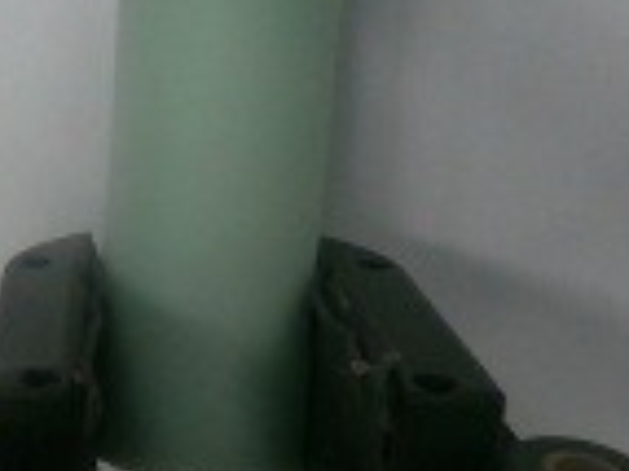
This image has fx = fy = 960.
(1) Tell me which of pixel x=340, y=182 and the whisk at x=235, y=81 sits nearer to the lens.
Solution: The whisk at x=235, y=81 is in front.
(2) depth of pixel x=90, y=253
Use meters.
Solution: About 0.092 meters from the camera.
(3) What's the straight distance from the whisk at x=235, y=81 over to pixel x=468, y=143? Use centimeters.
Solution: It comes to 3.8 centimeters.
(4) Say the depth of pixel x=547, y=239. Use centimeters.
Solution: Approximately 11.3 centimeters.
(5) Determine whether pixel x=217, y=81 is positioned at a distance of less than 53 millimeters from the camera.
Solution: No.
